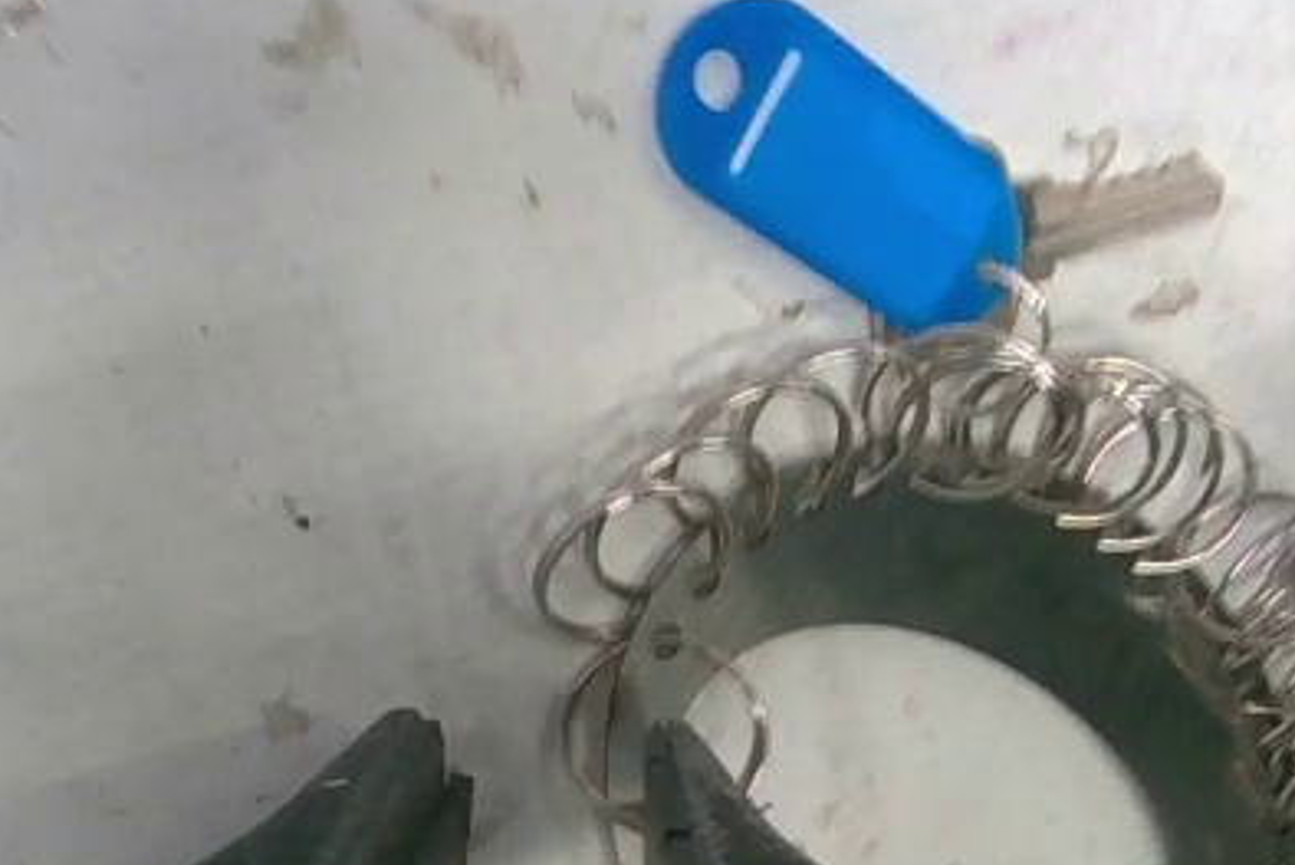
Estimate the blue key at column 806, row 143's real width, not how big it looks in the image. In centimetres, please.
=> about 2.1 centimetres
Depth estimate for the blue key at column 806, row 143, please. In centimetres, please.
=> about 15.1 centimetres
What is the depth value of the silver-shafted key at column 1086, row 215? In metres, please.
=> about 0.173 metres
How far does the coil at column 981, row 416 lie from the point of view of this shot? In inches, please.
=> about 6.8 inches
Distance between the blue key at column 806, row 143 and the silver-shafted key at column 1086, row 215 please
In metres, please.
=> about 0.044 metres
